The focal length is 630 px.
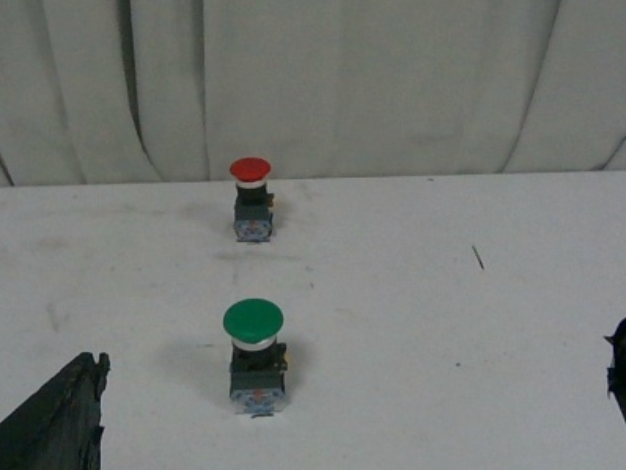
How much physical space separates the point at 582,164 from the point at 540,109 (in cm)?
10.4

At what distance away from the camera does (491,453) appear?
403mm

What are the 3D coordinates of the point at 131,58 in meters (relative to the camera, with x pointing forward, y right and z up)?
(0.614, -0.183, 0.177)

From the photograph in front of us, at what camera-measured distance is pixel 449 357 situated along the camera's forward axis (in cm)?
47.6

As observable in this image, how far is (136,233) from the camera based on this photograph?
620 mm

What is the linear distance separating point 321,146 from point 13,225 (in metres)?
0.336

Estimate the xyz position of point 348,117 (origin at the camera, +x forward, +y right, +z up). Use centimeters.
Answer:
(66.2, 3.7, 12.5)

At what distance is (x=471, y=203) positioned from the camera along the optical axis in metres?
0.671

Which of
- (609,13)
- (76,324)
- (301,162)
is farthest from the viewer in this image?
(301,162)

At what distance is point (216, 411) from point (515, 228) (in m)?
0.356

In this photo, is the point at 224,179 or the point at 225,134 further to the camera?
the point at 224,179

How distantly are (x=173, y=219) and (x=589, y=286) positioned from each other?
397 millimetres

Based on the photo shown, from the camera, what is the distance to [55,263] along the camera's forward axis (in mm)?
578

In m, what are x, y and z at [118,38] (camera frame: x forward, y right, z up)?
(0.589, -0.188, 0.190)

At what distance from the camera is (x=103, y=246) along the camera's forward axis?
0.603m

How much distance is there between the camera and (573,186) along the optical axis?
704mm

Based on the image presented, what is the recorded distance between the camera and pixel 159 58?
60.6 centimetres

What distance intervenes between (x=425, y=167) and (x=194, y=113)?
26.4 centimetres

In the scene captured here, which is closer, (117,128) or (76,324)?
(76,324)

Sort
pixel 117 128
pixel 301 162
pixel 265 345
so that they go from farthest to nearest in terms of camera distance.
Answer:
pixel 301 162 → pixel 117 128 → pixel 265 345

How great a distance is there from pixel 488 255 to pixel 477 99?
0.574 feet

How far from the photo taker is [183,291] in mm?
541

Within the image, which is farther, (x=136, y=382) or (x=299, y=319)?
(x=299, y=319)
